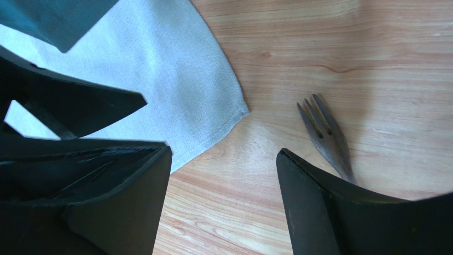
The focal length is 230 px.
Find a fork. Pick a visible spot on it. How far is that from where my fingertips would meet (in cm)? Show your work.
Where the fingertips would meet: pixel (222, 153), depth ≈ 14.9 cm
Fork: pixel (326, 135), depth ≈ 18.1 cm
Forward = object depth − fingertip depth = 18.1 − 14.9 = 3.2 cm
Right of the fingertips ≈ 8.2 cm
Down from the fingertips ≈ -1.0 cm
Total distance = √(forward² + right² + down²) = √(3.2² + 8.2² + (-1.0)²) = 8.9 cm
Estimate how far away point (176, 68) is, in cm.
24.7
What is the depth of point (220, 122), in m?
0.230
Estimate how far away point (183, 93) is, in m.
0.246
